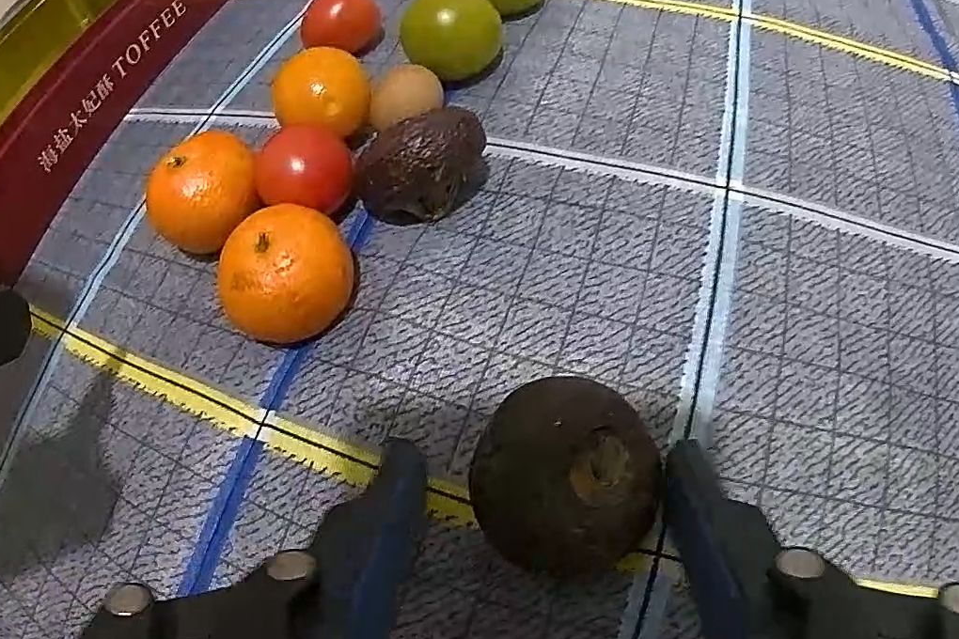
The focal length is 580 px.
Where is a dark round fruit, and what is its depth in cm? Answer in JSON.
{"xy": [564, 475], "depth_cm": 10.1}
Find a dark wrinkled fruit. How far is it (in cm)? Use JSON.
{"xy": [416, 163], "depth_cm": 14.6}
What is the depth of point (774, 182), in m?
0.171
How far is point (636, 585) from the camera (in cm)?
11.4
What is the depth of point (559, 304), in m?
0.152
